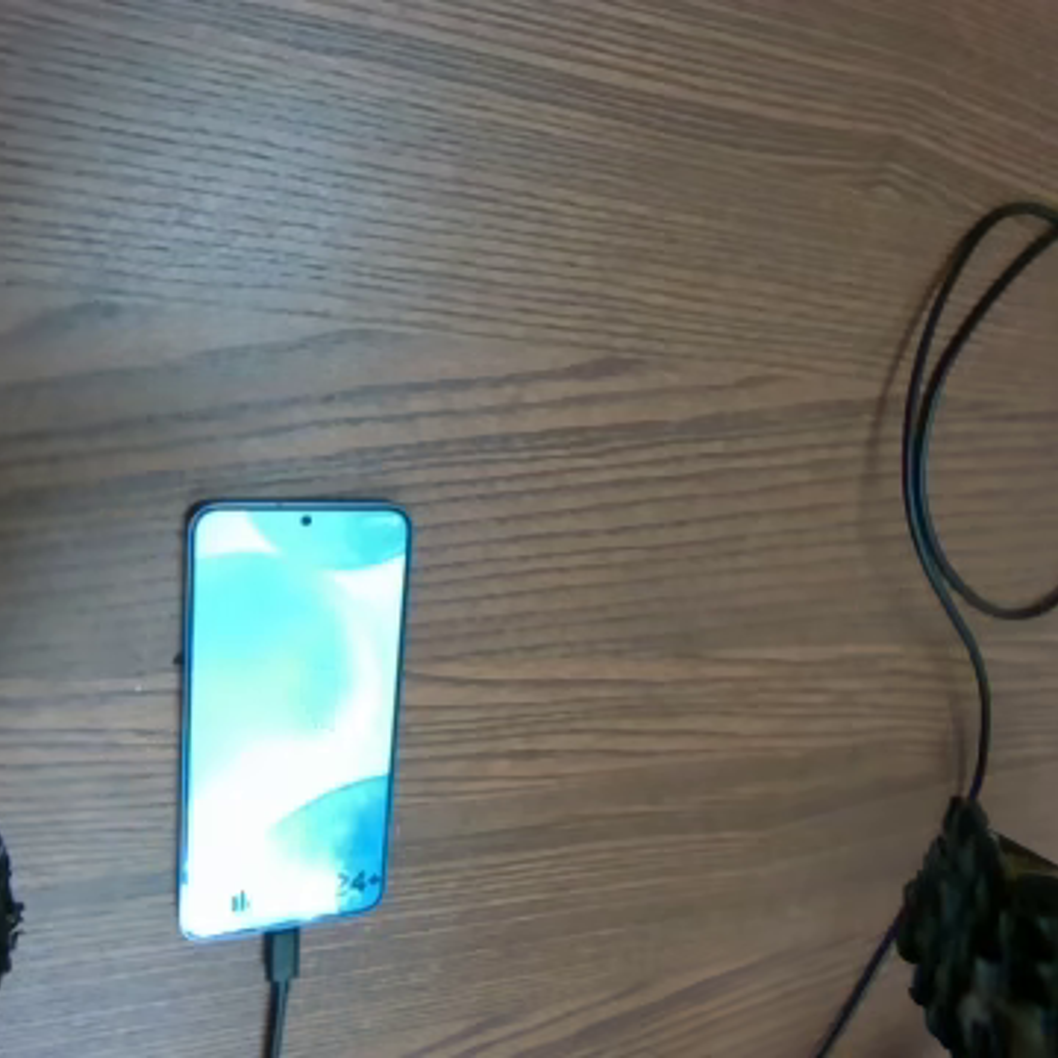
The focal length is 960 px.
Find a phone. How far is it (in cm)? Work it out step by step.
Location: (295, 571)
Endpoints: (185, 719), (396, 723)
Span in the image = sqrt((396 - 185)^2 + (723 - 719)^2) = 211 px
Physical span: about 7.4 cm
Distance from the camera = focal length * physical span / span in the image = 960 * 7.4 / 211 = 33.7 cm
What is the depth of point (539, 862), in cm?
40.3
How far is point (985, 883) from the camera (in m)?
0.087
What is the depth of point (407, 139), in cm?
31.1
